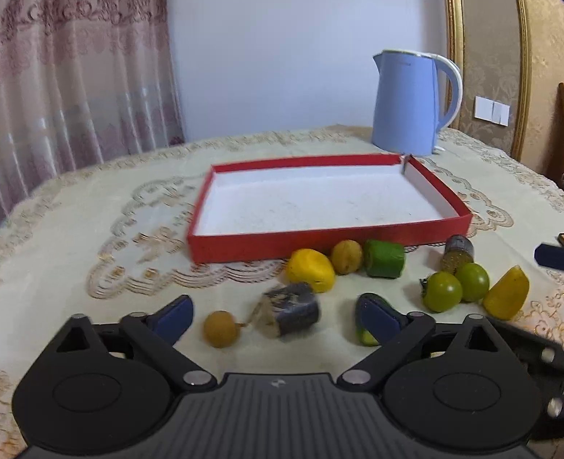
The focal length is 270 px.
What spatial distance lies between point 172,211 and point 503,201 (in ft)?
1.786

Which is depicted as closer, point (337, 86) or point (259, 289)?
point (259, 289)

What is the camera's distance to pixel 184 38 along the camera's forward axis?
1.024 meters

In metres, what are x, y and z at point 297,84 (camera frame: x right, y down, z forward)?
(0.072, -0.674, 1.136)

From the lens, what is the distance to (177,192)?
40.6 centimetres

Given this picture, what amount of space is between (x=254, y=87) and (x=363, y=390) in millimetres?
1320

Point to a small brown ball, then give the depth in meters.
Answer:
[220,329], 0.176 meters

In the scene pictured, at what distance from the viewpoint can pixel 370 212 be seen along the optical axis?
0.333 m

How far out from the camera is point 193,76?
1139 mm

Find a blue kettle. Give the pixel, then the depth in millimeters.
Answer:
(412, 105), 479 millimeters

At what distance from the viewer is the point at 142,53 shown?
0.930 metres

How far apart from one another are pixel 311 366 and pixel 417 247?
183 mm

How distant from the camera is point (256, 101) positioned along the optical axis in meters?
1.197

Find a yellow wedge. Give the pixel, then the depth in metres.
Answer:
(507, 298), 0.167 metres

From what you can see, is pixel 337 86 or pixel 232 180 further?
pixel 337 86

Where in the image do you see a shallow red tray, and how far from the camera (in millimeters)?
[352, 234], 249 millimeters

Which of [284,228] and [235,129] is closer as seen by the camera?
[284,228]

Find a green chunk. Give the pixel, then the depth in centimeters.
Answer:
(383, 258), 22.4 centimeters

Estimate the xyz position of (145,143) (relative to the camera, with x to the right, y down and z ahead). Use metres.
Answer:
(-0.647, -0.411, 1.127)

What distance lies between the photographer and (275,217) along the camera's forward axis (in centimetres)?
32.6

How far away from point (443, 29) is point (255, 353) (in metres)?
1.221

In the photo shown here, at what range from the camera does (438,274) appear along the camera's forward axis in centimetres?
20.0

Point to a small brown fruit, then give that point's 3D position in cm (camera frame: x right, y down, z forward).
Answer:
(347,257), at (5.9, 2.5, 23.7)
